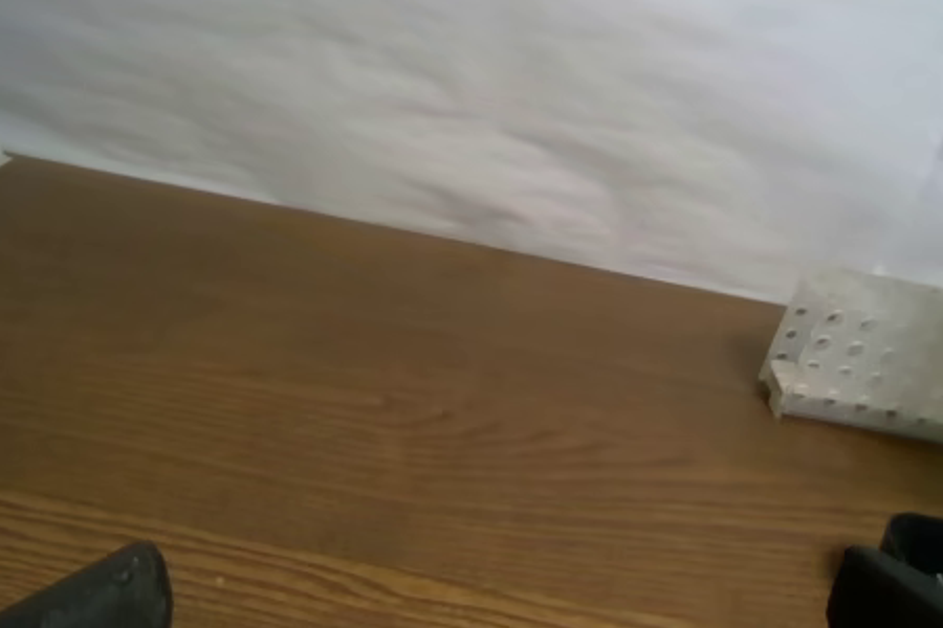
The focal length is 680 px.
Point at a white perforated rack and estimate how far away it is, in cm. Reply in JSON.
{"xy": [897, 363], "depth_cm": 45.3}
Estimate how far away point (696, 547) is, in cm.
35.5
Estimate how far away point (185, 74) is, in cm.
58.5
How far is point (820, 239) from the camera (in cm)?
60.4
